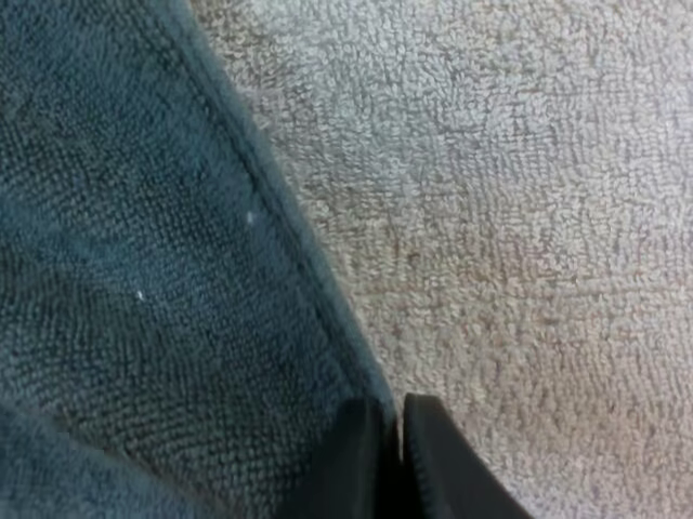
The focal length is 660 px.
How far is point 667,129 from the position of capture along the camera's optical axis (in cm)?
16.5

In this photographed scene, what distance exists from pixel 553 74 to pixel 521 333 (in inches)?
2.52

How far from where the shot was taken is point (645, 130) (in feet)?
0.532

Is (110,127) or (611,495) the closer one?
(110,127)

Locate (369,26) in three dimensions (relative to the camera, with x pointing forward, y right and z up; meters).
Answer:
(0.160, 0.004, 0.059)

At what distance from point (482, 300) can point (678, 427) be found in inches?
2.46

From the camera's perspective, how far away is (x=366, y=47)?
6.33 inches

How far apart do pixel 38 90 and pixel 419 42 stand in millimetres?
87

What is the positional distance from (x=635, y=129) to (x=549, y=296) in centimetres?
4.6

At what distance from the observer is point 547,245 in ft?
0.546

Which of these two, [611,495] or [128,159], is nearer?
[128,159]

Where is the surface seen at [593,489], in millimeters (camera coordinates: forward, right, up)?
(175, 63, -58)

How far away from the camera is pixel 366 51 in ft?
0.528

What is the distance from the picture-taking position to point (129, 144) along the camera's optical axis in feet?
0.466

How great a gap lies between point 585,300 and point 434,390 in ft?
0.145

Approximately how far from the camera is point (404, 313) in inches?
6.63

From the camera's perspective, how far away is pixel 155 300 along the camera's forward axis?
0.137 m

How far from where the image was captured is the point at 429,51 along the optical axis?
0.159 meters

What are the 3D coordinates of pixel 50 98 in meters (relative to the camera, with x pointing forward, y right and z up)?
(0.144, -0.066, 0.037)

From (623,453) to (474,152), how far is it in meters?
0.088
